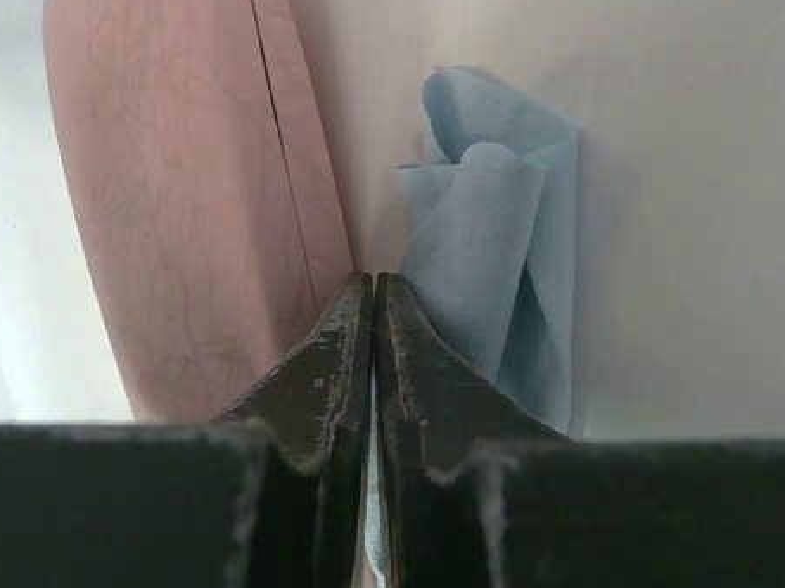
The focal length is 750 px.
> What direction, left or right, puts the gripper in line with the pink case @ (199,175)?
left
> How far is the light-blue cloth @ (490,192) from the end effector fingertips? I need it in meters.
0.046
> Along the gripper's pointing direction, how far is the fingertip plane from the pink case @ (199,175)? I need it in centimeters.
0.7
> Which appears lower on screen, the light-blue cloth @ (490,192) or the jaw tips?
the jaw tips
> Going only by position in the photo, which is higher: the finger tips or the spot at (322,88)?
the spot at (322,88)
